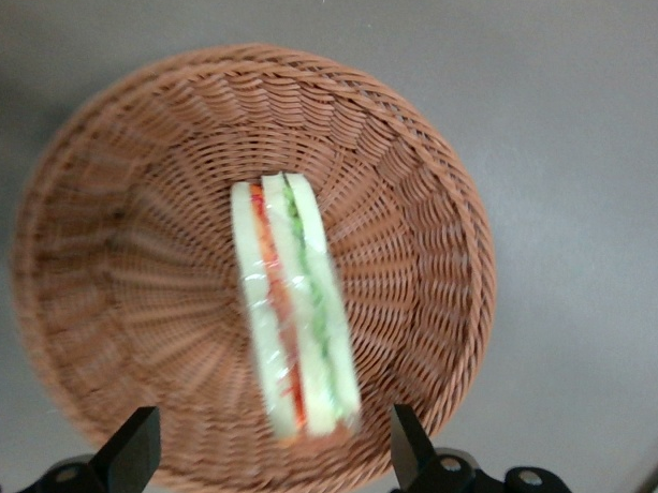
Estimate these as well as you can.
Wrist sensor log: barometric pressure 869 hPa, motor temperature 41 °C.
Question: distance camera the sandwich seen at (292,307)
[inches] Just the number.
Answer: 8.3

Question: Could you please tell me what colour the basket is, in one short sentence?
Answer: The basket is brown.

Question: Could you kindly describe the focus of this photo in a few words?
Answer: Soft and slightly blurry.

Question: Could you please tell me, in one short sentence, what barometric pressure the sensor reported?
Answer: The reported barometric pressure is 869 hPa.

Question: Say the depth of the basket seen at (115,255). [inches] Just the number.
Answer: 11.2

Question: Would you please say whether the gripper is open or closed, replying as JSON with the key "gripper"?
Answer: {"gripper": "open"}

